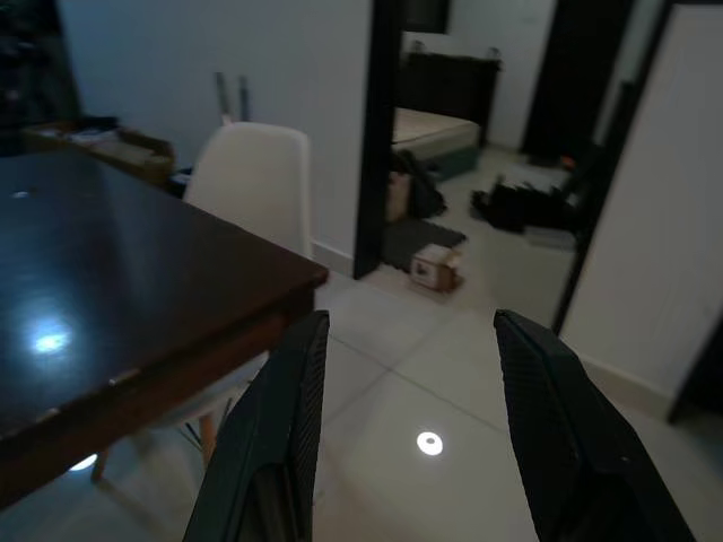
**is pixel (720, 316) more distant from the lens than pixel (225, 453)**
yes

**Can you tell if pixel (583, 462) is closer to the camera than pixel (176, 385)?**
yes

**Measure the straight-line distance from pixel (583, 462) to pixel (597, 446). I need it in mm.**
3 millimetres

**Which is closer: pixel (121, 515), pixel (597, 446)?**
pixel (597, 446)

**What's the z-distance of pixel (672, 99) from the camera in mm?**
964 millimetres

